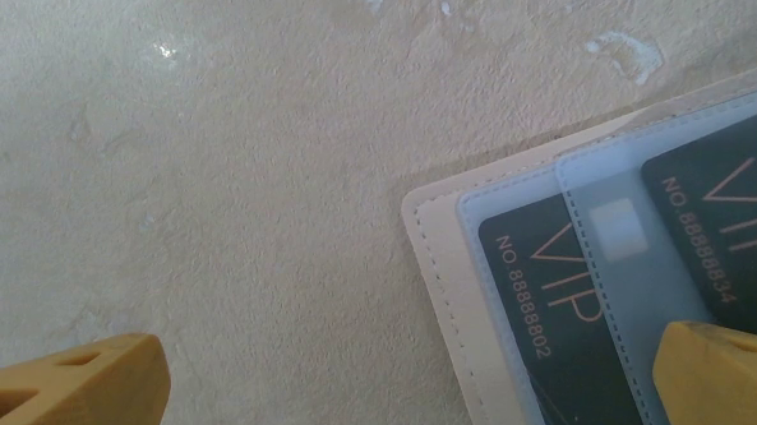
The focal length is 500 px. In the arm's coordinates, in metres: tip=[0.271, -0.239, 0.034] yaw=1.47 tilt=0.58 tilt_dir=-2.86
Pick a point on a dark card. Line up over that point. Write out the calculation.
Dark card: pixel (531, 246)
Where the gripper would land: (428, 326)
Gap right in the image ≈ 0.022 m
Gap up in the image ≈ 0.018 m
Image right, in the arm's axes = (cos(yaw), sin(yaw)) = (cos(1.47), sin(1.47)) = (0.101, 0.995)
Image up, in the arm's axes = (-sin(yaw), cos(yaw)) = (-0.995, 0.101)
Move = gap right × image right + gap up × image up = 0.022 × (0.101, 0.995) + 0.018 × (-0.995, 0.101) = (-0.016, 0.024) m
New position = tip + move = (0.271, -0.239) + (-0.016, 0.024) = (0.255, -0.215) m
Length of the move = √((-0.016)² + 0.024²) = 0.029 m
Lined up to begin with (within 0.02 m)? 0.029 ≥ 0.02, so no
